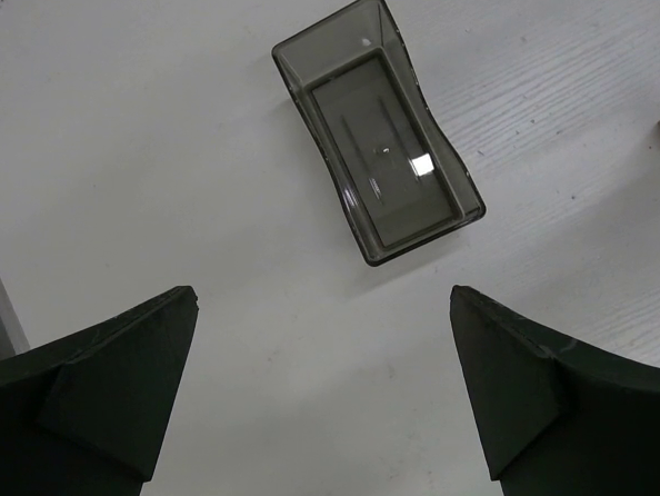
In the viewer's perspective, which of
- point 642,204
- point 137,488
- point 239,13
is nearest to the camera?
point 137,488

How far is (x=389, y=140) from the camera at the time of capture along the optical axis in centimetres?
33.4

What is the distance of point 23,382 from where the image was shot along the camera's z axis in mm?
73

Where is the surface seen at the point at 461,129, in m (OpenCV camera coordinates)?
(0.099, -0.089, 0.324)

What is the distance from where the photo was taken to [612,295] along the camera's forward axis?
30.3 centimetres

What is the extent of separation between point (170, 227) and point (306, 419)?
0.192 metres

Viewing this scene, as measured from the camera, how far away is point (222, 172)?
0.358m

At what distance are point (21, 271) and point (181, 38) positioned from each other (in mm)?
252

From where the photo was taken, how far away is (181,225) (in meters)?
0.364

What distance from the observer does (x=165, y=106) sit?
14.53 inches

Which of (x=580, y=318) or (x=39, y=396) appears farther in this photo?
(x=580, y=318)

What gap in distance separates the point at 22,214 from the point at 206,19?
0.783 ft

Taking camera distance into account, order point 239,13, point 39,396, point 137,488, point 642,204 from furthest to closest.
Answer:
point 239,13 → point 642,204 → point 137,488 → point 39,396

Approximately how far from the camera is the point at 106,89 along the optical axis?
0.379 meters

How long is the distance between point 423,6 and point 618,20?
0.455 feet

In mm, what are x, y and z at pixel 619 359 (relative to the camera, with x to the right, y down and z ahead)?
(54, 21, 80)

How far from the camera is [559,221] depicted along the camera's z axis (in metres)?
0.310

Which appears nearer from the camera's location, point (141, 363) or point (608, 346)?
point (141, 363)

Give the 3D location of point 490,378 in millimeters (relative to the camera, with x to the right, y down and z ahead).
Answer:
(42, 34, 112)

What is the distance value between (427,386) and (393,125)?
7.88 inches

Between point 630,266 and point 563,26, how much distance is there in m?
0.180

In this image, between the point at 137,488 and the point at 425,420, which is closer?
the point at 137,488

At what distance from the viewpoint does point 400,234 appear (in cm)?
33.1
